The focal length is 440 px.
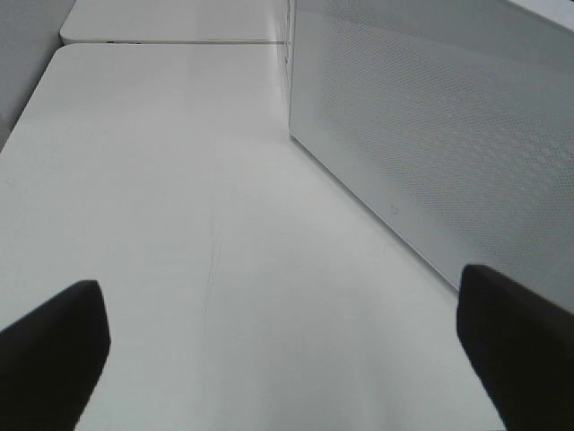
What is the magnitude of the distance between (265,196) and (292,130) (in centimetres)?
9.7

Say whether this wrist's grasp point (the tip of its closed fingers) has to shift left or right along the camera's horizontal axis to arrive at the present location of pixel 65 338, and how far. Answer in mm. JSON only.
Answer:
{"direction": "left", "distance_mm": 49}

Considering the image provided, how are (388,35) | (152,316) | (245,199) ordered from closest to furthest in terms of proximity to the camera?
(388,35)
(152,316)
(245,199)

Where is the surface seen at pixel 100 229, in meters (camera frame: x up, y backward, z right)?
(-0.033, -0.442, -0.183)

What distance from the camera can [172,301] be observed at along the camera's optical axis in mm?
391

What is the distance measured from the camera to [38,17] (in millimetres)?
629

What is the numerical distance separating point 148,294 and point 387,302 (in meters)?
0.213

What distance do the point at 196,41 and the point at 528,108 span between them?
54.3 cm

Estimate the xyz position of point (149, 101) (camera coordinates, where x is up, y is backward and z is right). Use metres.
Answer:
(0.124, -0.586, -0.179)

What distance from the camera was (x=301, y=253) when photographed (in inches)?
16.84

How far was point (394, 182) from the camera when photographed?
16.03 inches

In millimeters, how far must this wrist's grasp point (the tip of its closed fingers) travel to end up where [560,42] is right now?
221

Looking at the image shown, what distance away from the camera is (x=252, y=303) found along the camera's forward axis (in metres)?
0.390

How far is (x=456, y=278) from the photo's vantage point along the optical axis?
1.278 feet

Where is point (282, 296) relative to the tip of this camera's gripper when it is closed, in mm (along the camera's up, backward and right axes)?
(-58, -275, -2)

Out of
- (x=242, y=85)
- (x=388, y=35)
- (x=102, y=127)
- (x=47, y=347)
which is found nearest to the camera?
(x=47, y=347)

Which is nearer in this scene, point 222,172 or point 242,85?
point 222,172

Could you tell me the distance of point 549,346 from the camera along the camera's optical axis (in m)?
0.085

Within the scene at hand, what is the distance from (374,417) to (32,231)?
0.356 m

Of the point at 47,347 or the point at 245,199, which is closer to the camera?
the point at 47,347

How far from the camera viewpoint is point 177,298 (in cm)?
39.2

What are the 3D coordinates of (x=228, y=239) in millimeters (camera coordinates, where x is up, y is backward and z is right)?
(-43, -437, -56)

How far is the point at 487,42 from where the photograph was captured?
0.275 meters

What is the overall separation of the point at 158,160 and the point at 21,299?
19.8 cm

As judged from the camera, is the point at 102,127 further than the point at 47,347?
Yes

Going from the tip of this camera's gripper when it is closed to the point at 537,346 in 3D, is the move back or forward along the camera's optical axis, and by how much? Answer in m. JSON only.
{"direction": "back", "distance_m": 0.032}
